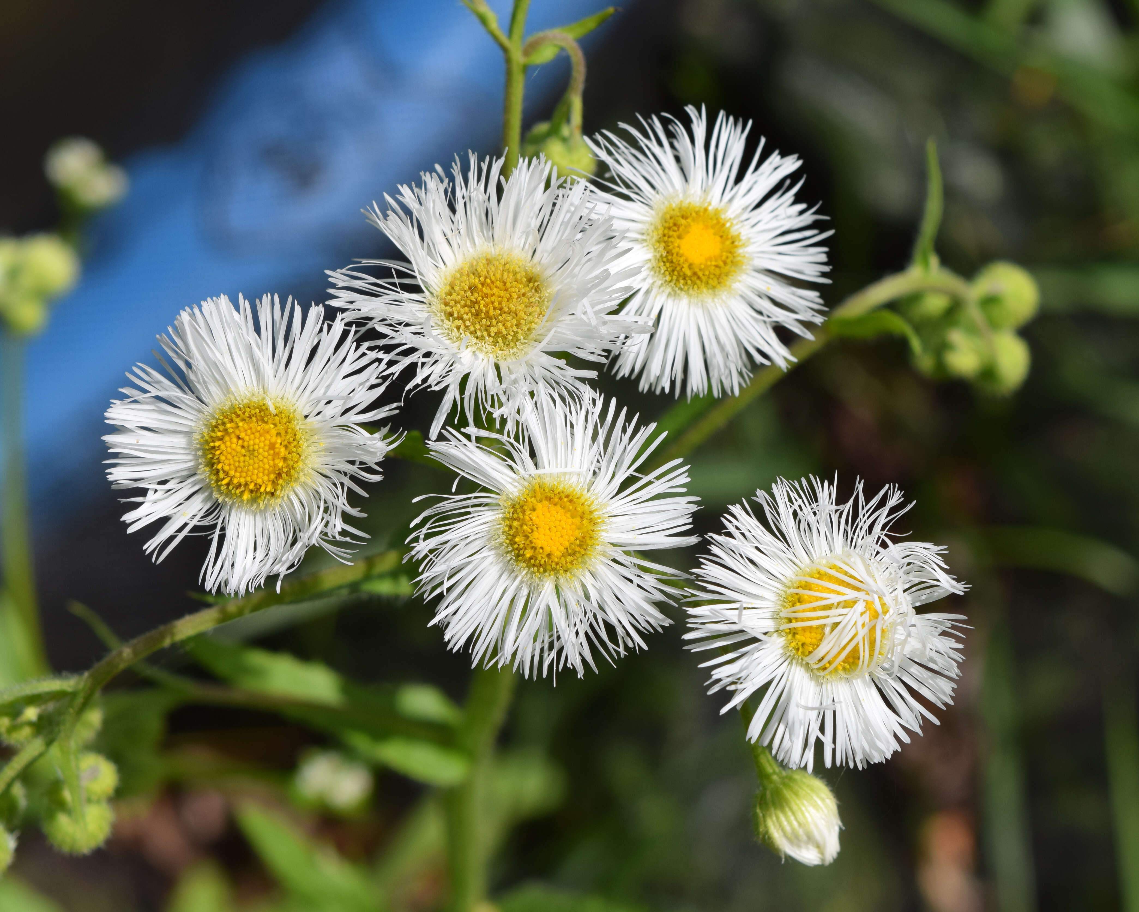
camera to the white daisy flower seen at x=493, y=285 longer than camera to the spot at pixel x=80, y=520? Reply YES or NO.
NO.
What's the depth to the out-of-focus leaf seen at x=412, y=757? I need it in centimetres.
Approximately 11.0 cm.
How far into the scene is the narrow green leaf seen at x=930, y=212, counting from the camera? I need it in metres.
Approximately 0.105 m.
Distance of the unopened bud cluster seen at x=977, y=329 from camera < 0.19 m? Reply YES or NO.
YES.
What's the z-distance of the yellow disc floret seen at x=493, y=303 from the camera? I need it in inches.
Approximately 3.7 in.
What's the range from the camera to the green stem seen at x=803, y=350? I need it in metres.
Approximately 0.105 m.
